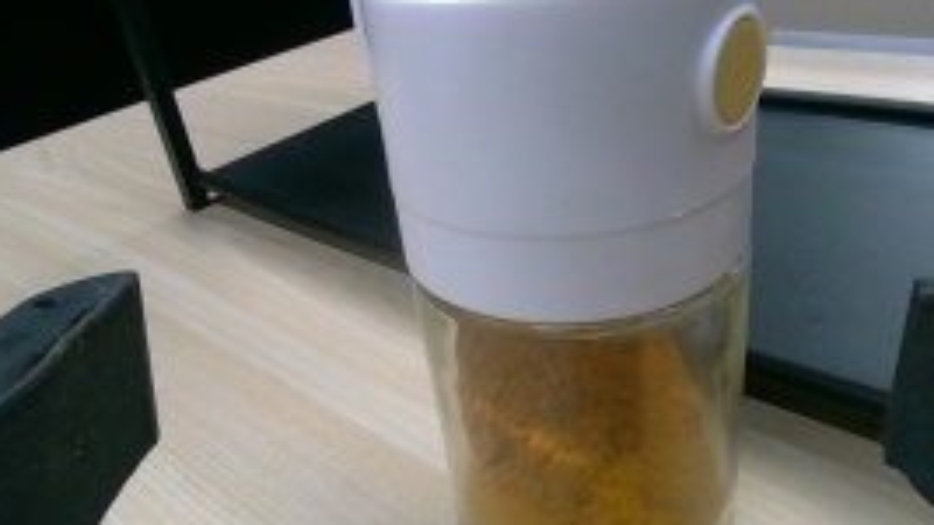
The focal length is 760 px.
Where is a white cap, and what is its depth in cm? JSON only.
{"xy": [564, 40], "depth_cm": 9.4}
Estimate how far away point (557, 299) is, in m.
0.111
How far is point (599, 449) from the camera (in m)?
0.127
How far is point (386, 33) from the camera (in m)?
0.105
